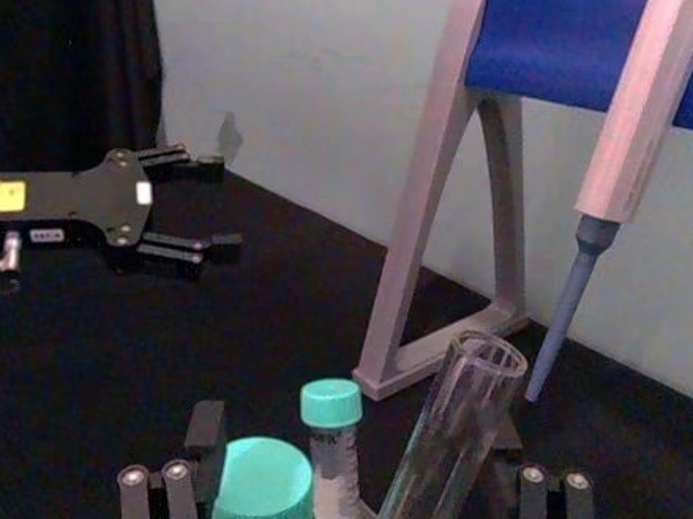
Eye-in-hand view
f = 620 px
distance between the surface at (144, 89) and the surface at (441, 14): 57.2 cm
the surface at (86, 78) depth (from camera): 92.1 cm
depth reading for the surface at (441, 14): 51.5 cm
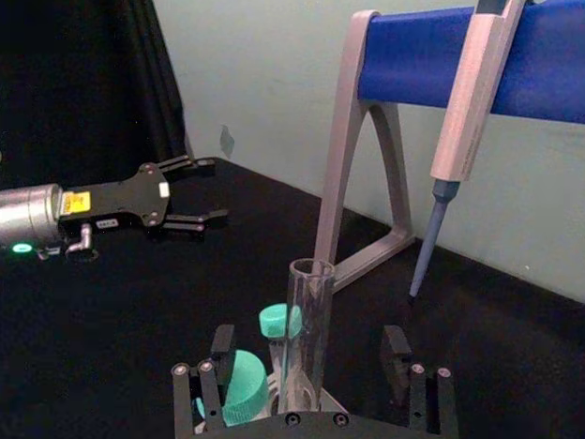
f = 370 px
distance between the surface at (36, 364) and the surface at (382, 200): 44.6 cm
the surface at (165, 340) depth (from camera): 36.2 cm
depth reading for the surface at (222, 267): 46.6 cm
